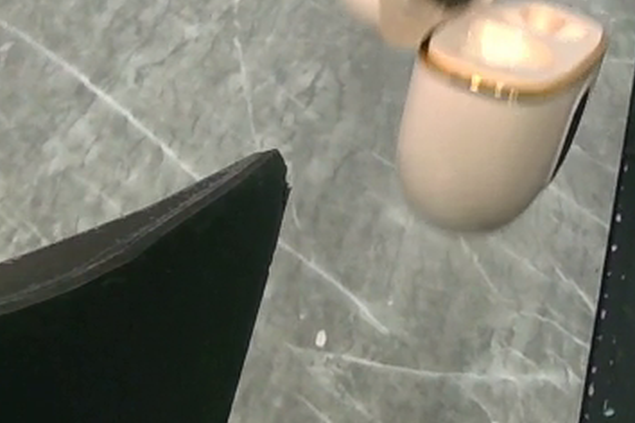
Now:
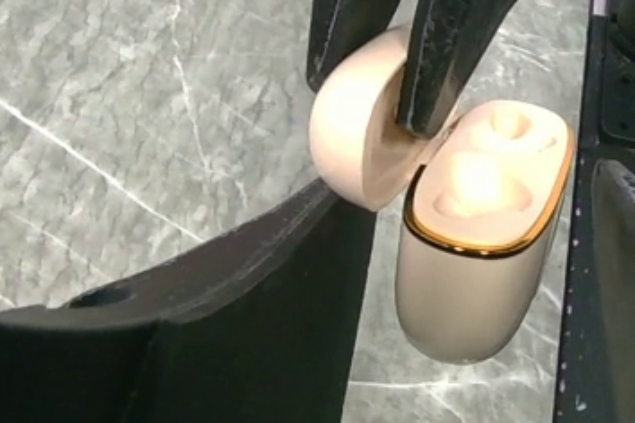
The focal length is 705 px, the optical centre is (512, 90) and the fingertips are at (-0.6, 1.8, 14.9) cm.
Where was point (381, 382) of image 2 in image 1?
[410, 368]
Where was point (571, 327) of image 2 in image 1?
[603, 331]
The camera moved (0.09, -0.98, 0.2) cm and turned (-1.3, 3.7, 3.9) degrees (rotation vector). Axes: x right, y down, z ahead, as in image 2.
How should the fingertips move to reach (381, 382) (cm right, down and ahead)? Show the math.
In image 1: (410, 368)
Lens distortion: small
Without the rotation = (410, 368) rotated by (1.3, -3.7, -3.9) degrees = (383, 360)
Disparity in y = 360 - 382 = -22 px
Pixels from centre = 360 - 90 = 270 px
Depth = (focal length * move down - pixels from centre * move ahead) / disparity = (705 * (-0.98) - 270 * 0.2) / (-22) = (-690.9 - 54) / (-22) = -744.9 / (-22) = 33.9 cm
Right of the camera: about -6.4 cm
Down from the camera: about 14.2 cm
Offset = (right, down, depth) - fingertips = (-6.4, 14.2, 33.9) - (-0.6, 1.8, 14.9) = (-5.8, 12.4, 19.0) cm
Would closing now pinch that exact spot? no
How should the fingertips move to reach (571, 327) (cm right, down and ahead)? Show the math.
In image 1: (603, 331)
Lens distortion: small
Without the rotation = (603, 331) rotated by (1.3, -3.7, -3.9) degrees = (572, 307)
Disparity in y = 307 - 327 = -20 px
Pixels from centre = 307 - 90 = 217 px
Depth = (focal length * move down - pixels from centre * move ahead) / disparity = (705 * (-0.98) - 217 * 0.2) / (-20) = (-690.9 - 43.4) / (-20) = -734.3 / (-20) = 36.7 cm
Right of the camera = (x - centre x) * depth / focal length = (571 - 512) * 36.7 / 705 = 3.1 cm
Down from the camera = (y - centre y) * depth / focal length = (327 - 90) * 36.7 / 705 = 12.3 cm
Offset = (right, down, depth) - fingertips = (3.1, 12.3, 36.7) - (-0.6, 1.8, 14.9) = (3.7, 10.5, 21.8) cm
Would closing now pinch that exact spot? no
